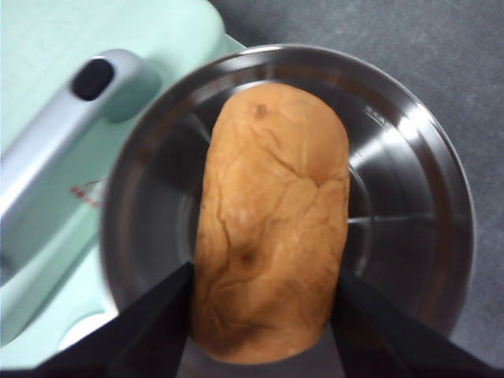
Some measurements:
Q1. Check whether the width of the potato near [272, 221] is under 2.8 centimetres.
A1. nope

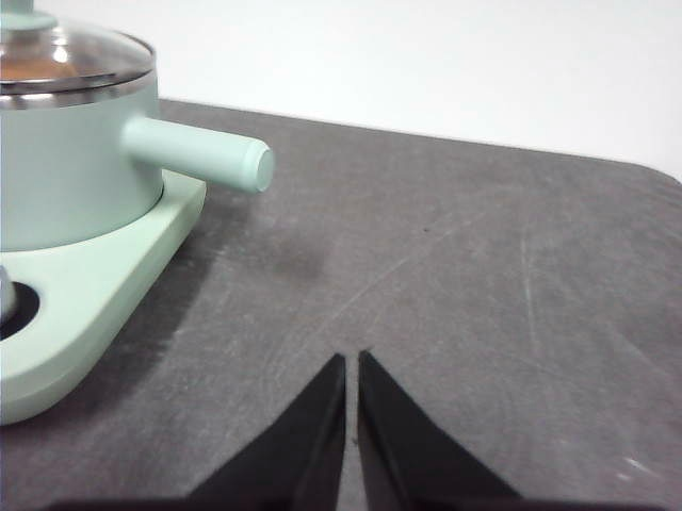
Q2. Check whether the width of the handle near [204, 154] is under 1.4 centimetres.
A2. nope

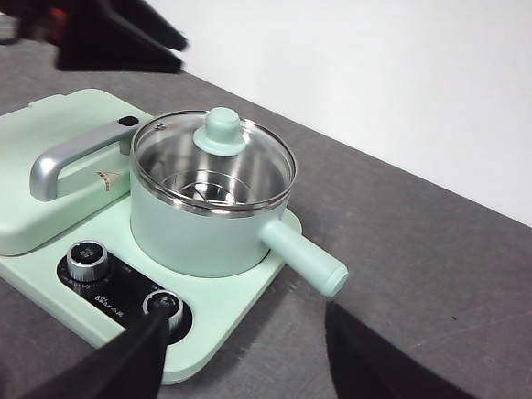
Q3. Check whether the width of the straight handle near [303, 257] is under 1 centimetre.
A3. nope

